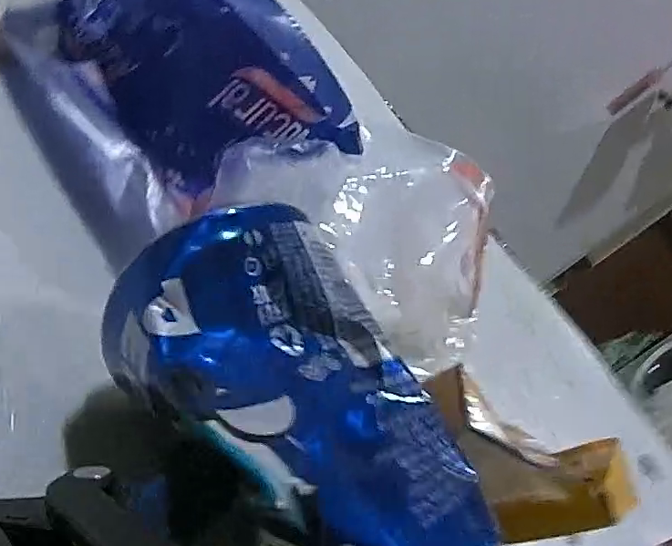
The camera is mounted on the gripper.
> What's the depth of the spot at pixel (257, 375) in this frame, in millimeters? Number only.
128
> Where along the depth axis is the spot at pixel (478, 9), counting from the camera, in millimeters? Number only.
960
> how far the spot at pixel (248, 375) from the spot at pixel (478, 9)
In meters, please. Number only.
0.96
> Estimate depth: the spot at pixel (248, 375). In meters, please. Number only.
0.13
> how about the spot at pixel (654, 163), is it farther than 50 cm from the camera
Yes
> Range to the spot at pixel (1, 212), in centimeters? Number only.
18
